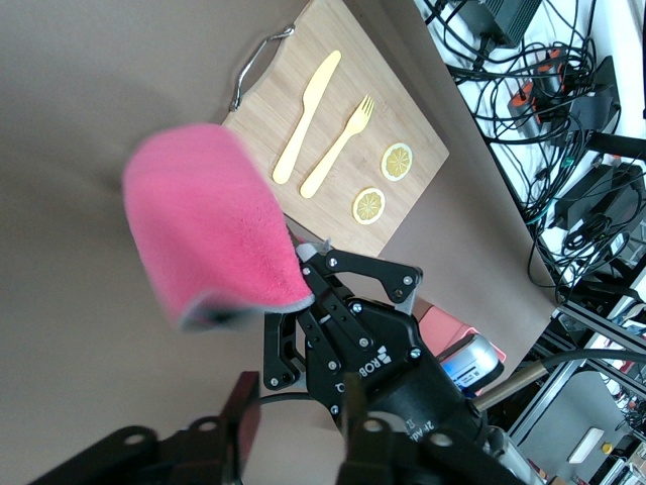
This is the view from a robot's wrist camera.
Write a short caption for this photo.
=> Robot gripper holding a pink cloth near a cutting board
The cloth at pixel x=208, y=227 or pixel x=147, y=395: which one is nearer the camera? Reply in plain English.
=> Of the cloth at pixel x=208, y=227 and pixel x=147, y=395, the camera is closer to the cloth at pixel x=208, y=227.
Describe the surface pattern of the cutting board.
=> Light wood grain
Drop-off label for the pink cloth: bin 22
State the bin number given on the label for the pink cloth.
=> The pink cloth goes in bin 22.
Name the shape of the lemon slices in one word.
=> Round
